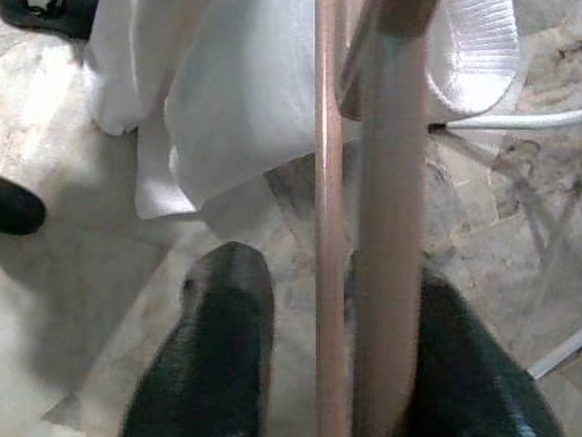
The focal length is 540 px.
For this image, determine the depth of the surface at (x=257, y=273). Report lengths in millimetres.
86 millimetres
Q: distance between the surface at (x=257, y=273) and the surface at (x=154, y=228) in millimetres?
682 millimetres
From where this photo was taken, how far away is the surface at (x=5, y=321) in millimetres?
680 millimetres
Looking at this photo, what's the depth of the surface at (x=44, y=366) in millimetres?
702 millimetres
Is the surface at (x=382, y=118) or is the surface at (x=154, y=228) the farther one from the camera?
the surface at (x=154, y=228)
